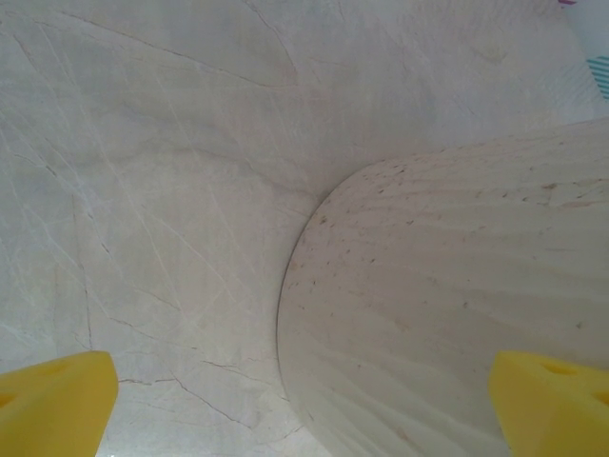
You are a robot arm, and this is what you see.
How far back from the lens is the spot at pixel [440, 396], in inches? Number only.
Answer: 5.1
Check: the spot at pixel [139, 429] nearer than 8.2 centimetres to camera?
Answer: No.
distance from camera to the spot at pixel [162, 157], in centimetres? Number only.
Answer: 18.1
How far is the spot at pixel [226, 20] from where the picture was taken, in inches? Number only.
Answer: 7.6
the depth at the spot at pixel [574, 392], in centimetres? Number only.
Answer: 6.9
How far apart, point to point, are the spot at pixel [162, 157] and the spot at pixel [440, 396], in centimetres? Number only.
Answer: 15.7
